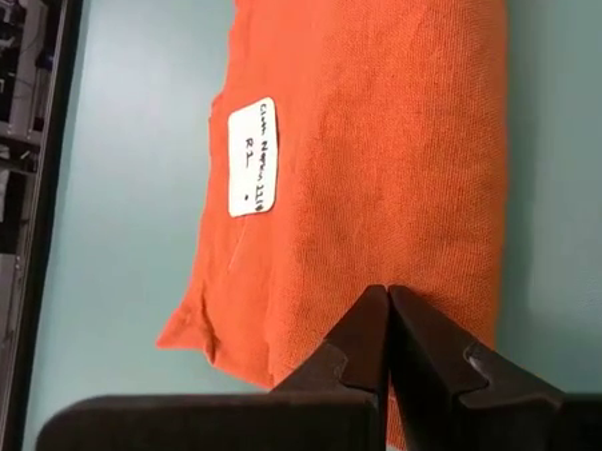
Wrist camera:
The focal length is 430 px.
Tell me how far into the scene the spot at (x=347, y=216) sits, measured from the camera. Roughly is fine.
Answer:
0.13 metres
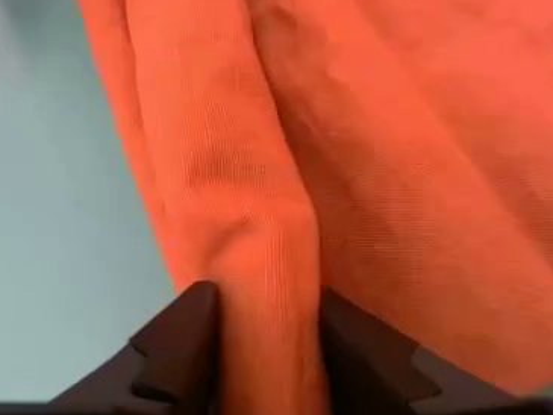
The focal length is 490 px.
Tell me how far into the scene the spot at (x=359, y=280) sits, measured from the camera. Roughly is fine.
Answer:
0.13 metres
